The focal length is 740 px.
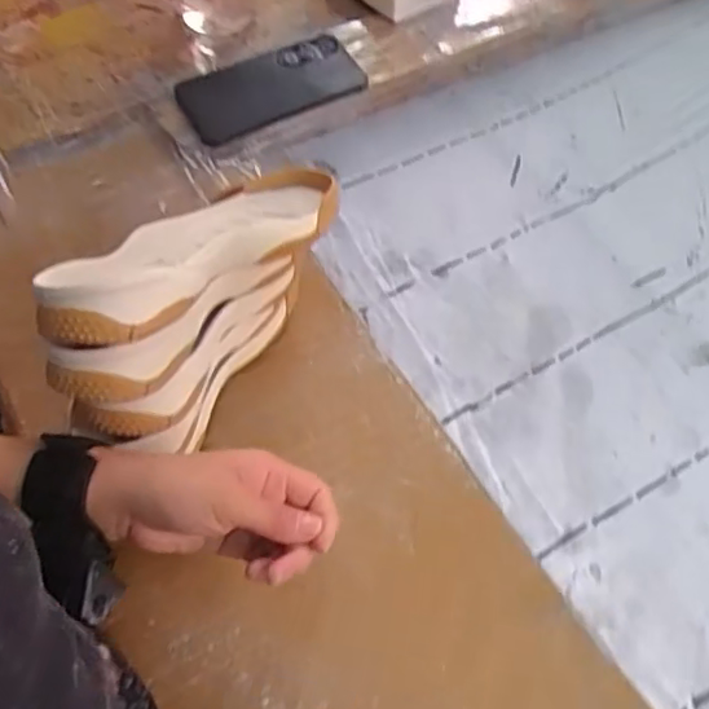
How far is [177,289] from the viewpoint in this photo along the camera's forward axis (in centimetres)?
40.2

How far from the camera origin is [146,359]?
408mm

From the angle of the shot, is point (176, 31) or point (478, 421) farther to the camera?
point (176, 31)

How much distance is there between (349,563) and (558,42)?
24.66 inches

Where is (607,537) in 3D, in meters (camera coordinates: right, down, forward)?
(0.181, 0.131, 0.530)

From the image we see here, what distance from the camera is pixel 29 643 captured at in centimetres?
25.7

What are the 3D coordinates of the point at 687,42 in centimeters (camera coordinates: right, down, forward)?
(37.7, -35.3, 83.8)

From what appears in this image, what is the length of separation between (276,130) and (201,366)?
30.0 cm

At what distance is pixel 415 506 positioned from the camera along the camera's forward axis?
1.658 ft

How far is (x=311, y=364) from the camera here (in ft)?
1.830

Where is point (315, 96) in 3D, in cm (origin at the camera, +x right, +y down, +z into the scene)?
(-3.6, -23.6, 67.8)

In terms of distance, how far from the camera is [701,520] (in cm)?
54.2

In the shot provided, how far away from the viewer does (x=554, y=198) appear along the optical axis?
71.1 centimetres

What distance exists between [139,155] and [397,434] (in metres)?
0.353

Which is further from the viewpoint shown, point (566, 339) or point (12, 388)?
point (566, 339)

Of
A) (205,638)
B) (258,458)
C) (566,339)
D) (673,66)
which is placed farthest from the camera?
(673,66)

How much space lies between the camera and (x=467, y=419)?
1.895 feet

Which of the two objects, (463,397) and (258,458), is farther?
(463,397)

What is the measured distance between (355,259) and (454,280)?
91mm

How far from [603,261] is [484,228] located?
112mm

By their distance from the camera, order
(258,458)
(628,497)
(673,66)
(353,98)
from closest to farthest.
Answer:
(258,458) → (628,497) → (353,98) → (673,66)

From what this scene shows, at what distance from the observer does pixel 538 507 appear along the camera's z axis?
1.775ft
